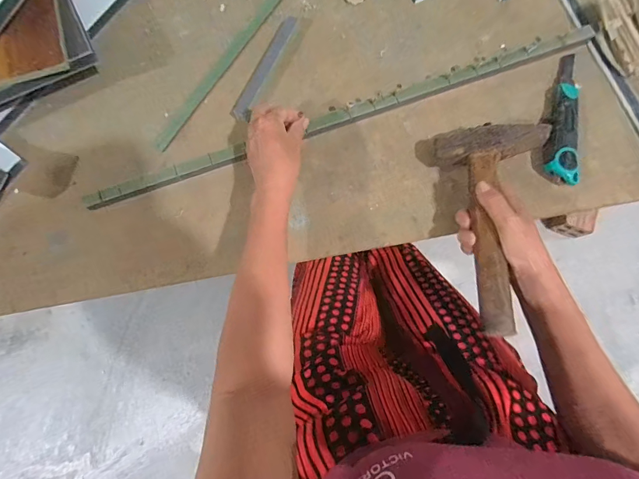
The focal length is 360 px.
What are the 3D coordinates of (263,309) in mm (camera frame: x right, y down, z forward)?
(-52, 65, 329)

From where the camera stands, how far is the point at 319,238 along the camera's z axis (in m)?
0.44

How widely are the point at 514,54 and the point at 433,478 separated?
500mm

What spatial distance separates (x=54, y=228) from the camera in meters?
0.45

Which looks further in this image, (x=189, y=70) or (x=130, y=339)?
(x=130, y=339)

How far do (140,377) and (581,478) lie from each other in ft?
3.35

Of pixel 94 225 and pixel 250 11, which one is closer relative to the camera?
pixel 94 225

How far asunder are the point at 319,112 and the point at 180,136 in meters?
0.19

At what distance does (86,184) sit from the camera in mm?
466

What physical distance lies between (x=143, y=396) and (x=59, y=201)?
0.71m

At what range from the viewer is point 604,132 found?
0.47 m

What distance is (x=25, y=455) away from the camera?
95.0 cm

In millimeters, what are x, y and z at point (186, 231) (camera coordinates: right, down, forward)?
(-169, -10, 450)

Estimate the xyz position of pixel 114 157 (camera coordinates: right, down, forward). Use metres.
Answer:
(-0.271, -0.108, 0.470)

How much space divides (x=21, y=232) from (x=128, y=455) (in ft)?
2.59

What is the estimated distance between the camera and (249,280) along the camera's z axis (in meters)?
0.34

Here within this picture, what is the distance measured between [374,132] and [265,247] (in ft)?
0.74

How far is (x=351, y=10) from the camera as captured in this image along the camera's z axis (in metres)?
0.51

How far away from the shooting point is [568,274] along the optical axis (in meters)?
1.02

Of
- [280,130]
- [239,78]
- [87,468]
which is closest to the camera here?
[280,130]

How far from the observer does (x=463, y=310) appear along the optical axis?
19.16 inches

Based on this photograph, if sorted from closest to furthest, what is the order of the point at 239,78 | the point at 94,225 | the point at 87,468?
the point at 94,225, the point at 239,78, the point at 87,468
